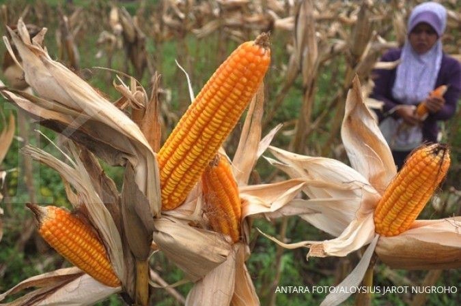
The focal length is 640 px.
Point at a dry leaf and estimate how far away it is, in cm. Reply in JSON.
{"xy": [365, 142], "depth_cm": 69.1}
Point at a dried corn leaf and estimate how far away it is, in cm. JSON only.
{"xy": [88, 202], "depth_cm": 58.0}
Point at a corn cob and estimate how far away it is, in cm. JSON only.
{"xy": [211, 119], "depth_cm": 52.7}
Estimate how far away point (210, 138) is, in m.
0.537
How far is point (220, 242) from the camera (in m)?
0.589
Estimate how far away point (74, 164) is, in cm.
58.5
